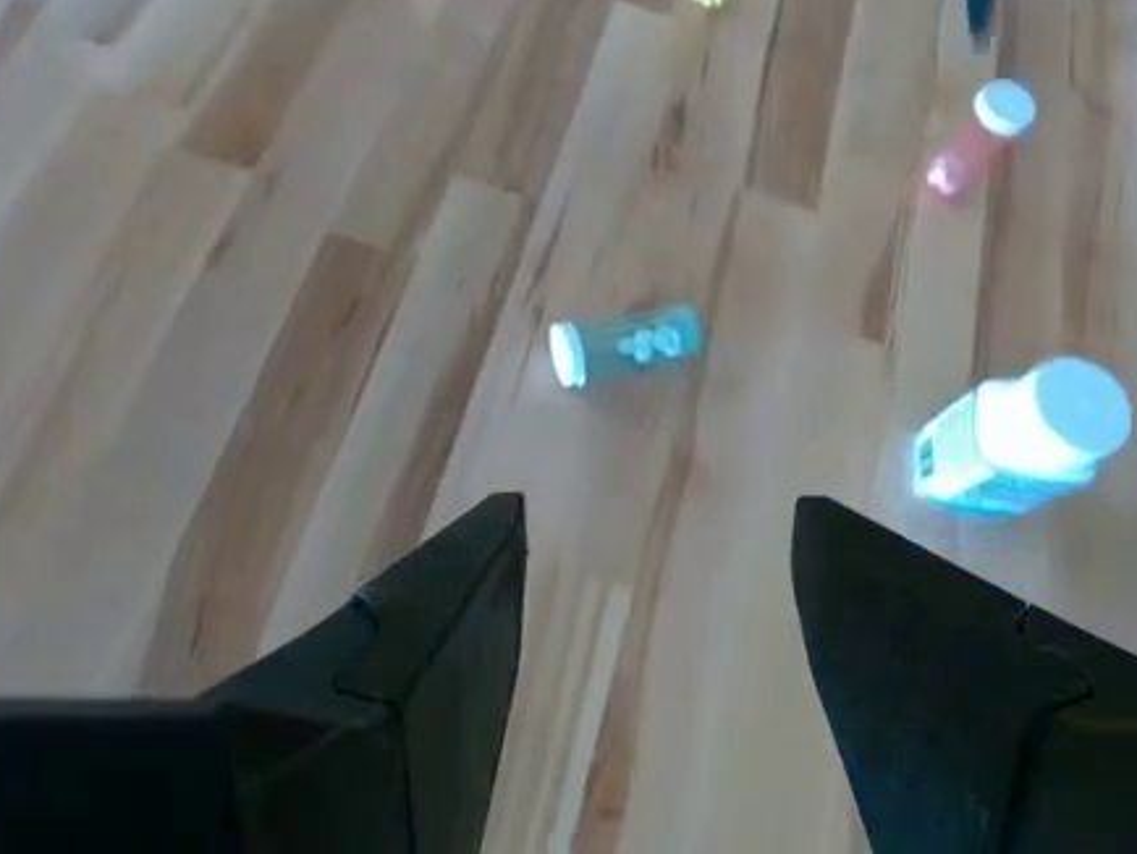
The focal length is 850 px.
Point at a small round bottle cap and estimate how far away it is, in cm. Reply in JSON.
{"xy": [567, 344], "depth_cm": 36.4}
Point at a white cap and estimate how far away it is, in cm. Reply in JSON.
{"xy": [1072, 396], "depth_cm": 30.8}
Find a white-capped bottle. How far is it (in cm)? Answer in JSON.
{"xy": [1015, 446], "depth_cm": 31.8}
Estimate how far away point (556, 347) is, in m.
0.37
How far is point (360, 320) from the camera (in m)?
0.38
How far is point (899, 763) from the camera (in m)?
0.08
